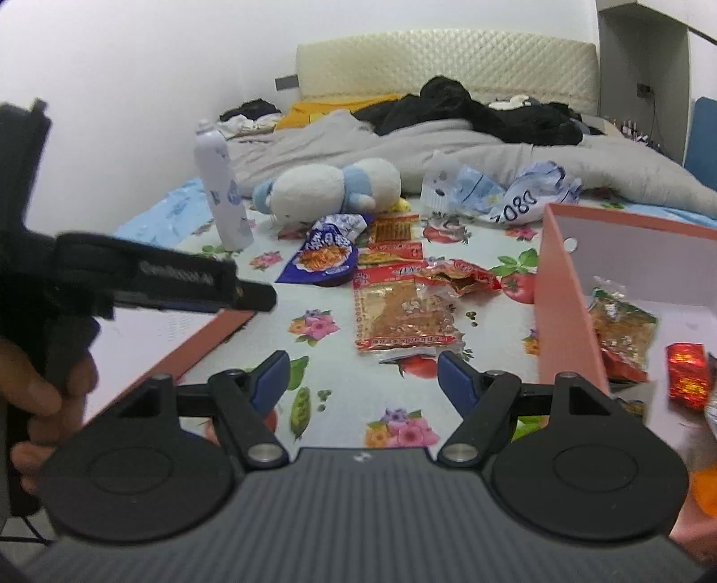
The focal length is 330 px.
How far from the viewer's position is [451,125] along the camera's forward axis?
31.21 inches

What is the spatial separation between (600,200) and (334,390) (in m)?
0.688

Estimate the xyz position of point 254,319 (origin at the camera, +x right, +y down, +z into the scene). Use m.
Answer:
(-0.133, 0.051, 0.391)

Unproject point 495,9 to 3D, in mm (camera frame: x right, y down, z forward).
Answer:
(758, -1540, 1328)

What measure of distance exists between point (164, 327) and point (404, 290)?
0.320 m

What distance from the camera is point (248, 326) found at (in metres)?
0.381

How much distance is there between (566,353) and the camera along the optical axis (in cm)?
19.7

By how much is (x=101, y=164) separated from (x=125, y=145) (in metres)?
0.167

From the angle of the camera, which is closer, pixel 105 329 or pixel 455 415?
pixel 455 415

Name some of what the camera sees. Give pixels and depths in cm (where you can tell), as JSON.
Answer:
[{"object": "green-edged pack", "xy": [620, 323], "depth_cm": 28.3}, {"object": "blue bag", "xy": [325, 255], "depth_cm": 47.1}, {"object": "torn red wrapper", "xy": [461, 273], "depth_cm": 39.5}, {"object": "orange box", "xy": [564, 305], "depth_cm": 21.5}, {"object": "red foil pack", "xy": [683, 367]}]

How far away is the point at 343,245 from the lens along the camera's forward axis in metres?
0.468

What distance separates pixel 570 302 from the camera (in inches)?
7.85

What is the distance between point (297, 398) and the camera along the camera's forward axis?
284 mm

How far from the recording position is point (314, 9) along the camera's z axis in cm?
156.4

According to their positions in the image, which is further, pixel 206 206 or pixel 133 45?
pixel 133 45

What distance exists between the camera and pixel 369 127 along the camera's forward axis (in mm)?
1048

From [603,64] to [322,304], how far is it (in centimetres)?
211.8

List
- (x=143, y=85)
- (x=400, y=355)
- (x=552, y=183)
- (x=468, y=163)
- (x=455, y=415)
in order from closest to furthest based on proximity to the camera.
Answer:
(x=455, y=415) → (x=400, y=355) → (x=552, y=183) → (x=468, y=163) → (x=143, y=85)
